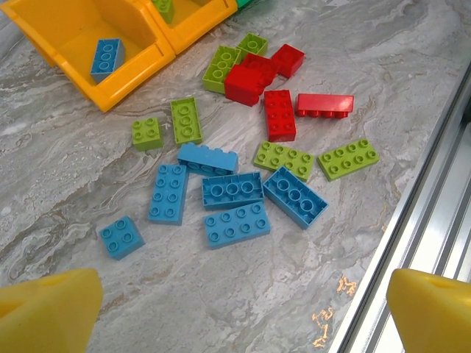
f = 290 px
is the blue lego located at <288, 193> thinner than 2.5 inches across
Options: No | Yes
Yes
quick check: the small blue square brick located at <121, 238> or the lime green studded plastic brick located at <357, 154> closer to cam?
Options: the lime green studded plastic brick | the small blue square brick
the small blue square brick
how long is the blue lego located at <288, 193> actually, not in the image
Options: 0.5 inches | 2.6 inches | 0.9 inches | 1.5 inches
2.6 inches
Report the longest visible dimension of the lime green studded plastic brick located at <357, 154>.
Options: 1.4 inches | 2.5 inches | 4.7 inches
2.5 inches
